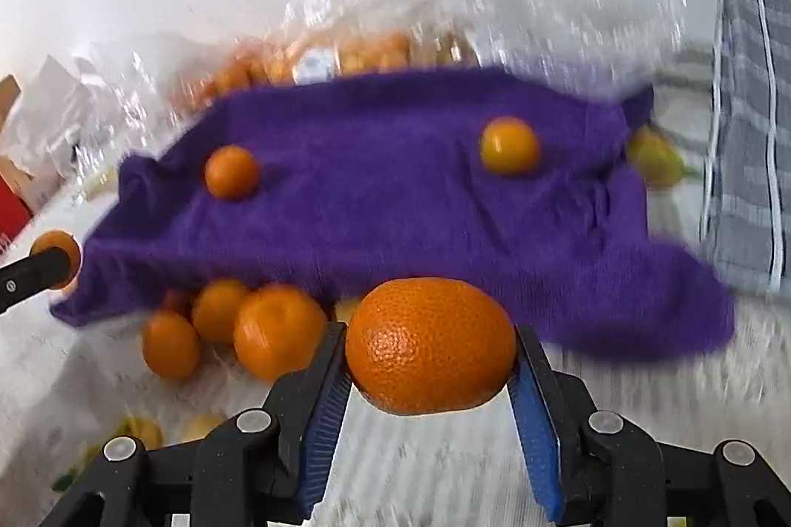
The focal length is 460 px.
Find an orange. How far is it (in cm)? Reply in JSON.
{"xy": [430, 345], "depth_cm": 9.6}
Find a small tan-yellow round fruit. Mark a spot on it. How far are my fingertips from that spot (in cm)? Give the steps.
Where the fingertips would meet: pixel (433, 345), depth ≈ 12.9 cm
Small tan-yellow round fruit: pixel (509, 147), depth ≈ 25.4 cm
Forward = object depth − fingertip depth = 25.4 − 12.9 = 12.5 cm
Right of the fingertips ≈ 4.4 cm
Down from the fingertips ≈ -7.7 cm
Total distance = √(forward² + right² + down²) = √(12.5² + 4.4² + (-7.7)²) = 15.3 cm
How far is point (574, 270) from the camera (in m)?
0.164
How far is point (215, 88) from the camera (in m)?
0.463
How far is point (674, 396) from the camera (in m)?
0.149
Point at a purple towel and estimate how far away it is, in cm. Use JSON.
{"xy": [377, 187], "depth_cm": 28.3}
